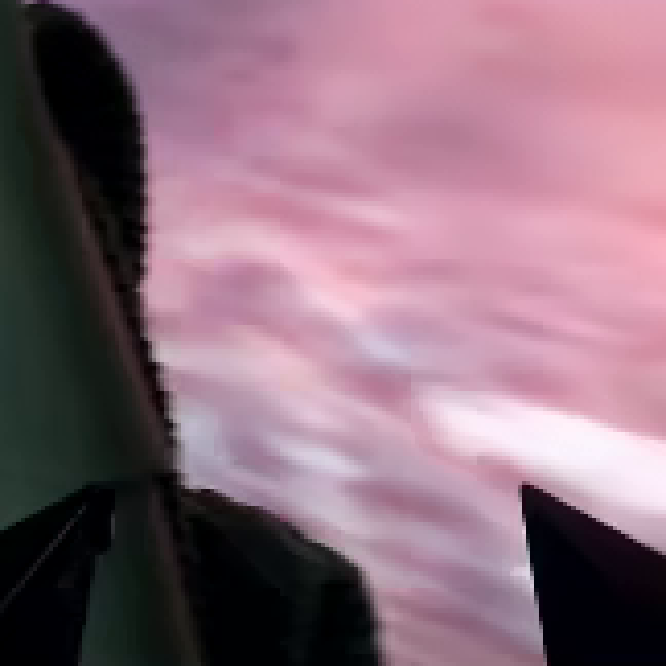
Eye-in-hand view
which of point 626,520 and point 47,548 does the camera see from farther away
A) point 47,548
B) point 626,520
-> B
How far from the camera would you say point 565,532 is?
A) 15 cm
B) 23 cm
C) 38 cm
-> A
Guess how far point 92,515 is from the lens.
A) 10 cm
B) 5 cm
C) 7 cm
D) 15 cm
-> D
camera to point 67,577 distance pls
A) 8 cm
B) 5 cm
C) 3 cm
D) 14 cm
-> D
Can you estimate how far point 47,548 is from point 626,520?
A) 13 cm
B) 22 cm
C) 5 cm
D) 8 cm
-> A
